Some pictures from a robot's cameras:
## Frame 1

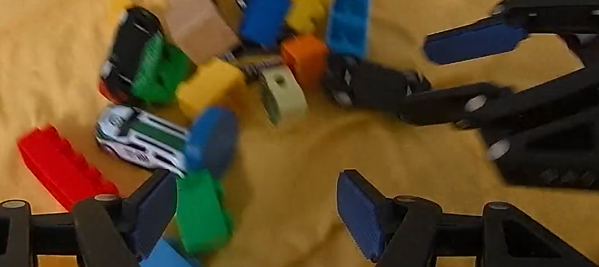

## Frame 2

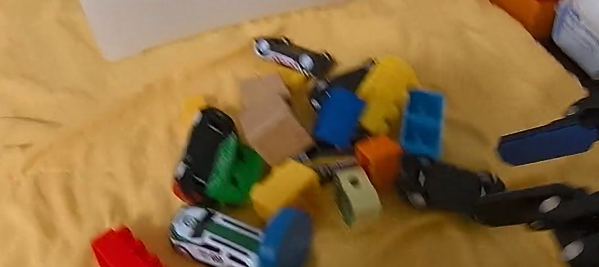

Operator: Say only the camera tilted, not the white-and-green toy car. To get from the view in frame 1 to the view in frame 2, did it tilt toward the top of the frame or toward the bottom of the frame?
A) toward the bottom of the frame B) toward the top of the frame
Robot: B
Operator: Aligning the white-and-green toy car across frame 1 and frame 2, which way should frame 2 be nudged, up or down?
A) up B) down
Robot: A
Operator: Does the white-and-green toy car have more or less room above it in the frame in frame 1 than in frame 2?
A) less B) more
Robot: A
